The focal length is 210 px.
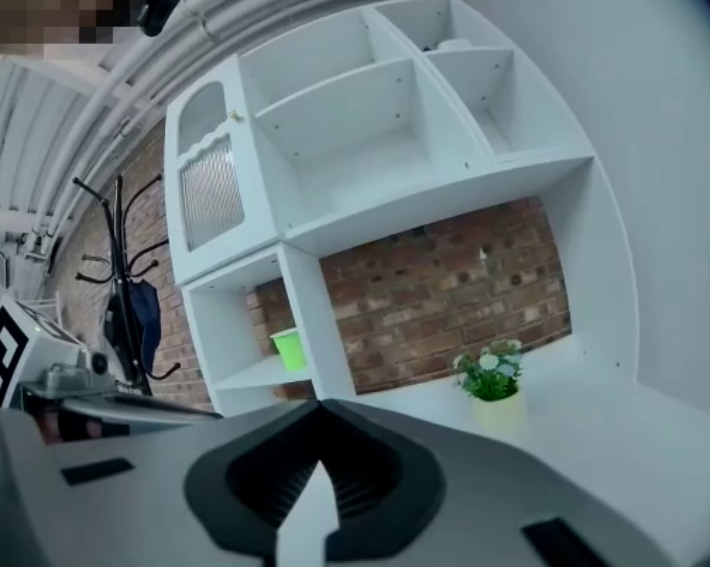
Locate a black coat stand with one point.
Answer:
(122, 260)

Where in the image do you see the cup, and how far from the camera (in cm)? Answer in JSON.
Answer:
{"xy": [288, 350], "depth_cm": 39.8}

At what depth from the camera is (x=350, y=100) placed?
441 mm

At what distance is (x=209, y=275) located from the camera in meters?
0.39

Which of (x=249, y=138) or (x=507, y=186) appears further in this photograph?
(x=507, y=186)

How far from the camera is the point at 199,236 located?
0.40m

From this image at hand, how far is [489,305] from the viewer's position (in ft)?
2.04

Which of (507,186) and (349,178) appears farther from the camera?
(349,178)

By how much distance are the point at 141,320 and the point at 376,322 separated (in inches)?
27.64

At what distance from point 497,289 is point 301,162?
728 millimetres

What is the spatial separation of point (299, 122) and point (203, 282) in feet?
1.51

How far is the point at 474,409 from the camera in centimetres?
42.0

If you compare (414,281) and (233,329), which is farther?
(414,281)

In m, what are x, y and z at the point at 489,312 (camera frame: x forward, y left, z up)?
(0.621, -0.421, -0.085)

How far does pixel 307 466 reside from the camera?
8.6cm

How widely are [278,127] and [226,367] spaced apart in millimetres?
625

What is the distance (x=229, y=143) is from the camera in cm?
39.0

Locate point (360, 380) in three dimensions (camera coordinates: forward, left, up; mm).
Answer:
(662, -24, -317)

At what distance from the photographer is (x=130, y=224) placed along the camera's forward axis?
840 mm
